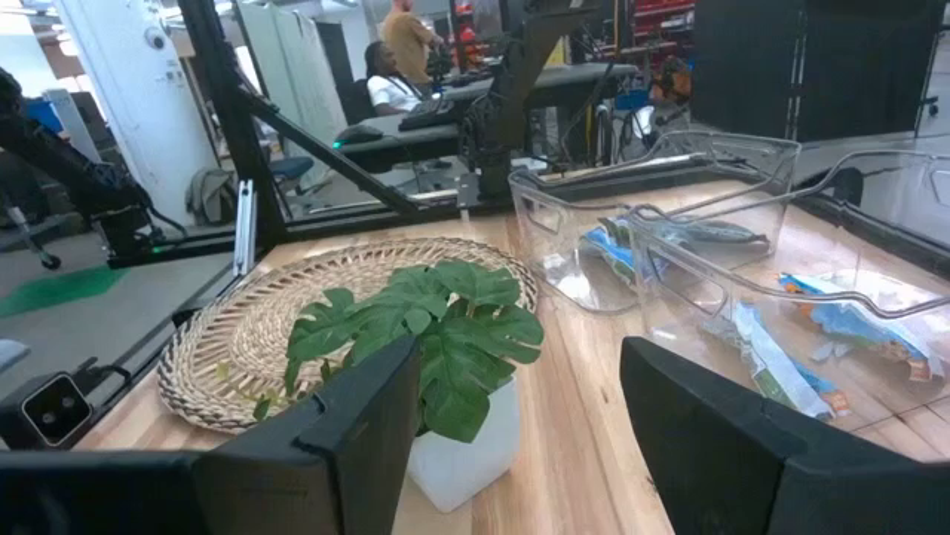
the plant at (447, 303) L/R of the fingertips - Left.
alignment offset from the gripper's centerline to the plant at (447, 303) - Left by 2.5 centimetres, then down by 4.1 centimetres.
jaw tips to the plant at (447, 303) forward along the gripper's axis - 11.7 centimetres.
